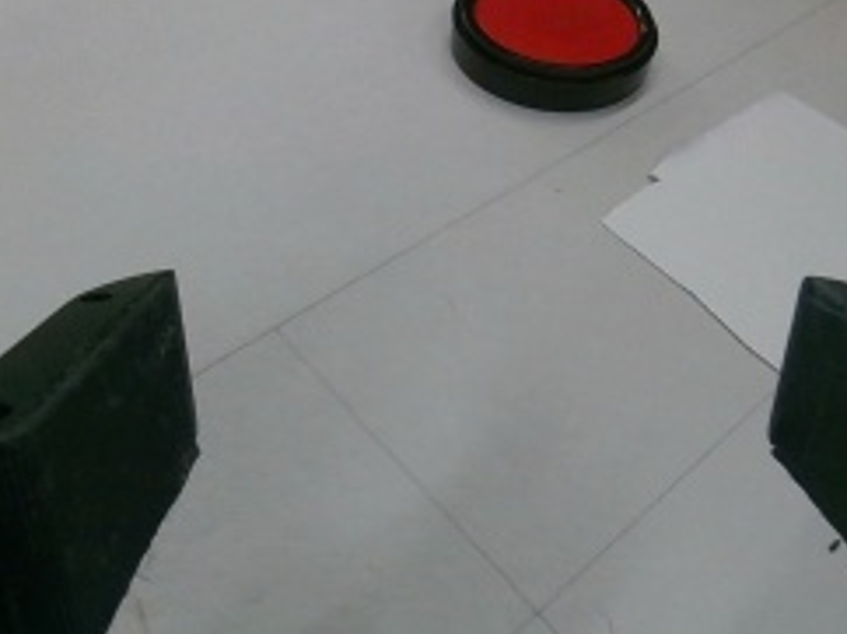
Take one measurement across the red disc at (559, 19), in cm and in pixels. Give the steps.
True span ≈ 5.4 cm
Edge pixels: (477, 19), (635, 19)
Apparent span = 635 − 477 = 158 px
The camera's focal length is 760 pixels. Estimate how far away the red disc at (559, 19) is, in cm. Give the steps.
Distance from the camera = focal length × true span / apparent span = 760 × 5.4 / 158 = 26.0 cm
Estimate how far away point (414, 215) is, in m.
0.214
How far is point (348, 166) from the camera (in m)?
0.223
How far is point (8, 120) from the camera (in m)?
0.223
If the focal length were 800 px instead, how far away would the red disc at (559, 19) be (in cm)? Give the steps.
Distance from the camera = focal length × true span / apparent span = 800 × 5.4 / 158 = 27.3 cm
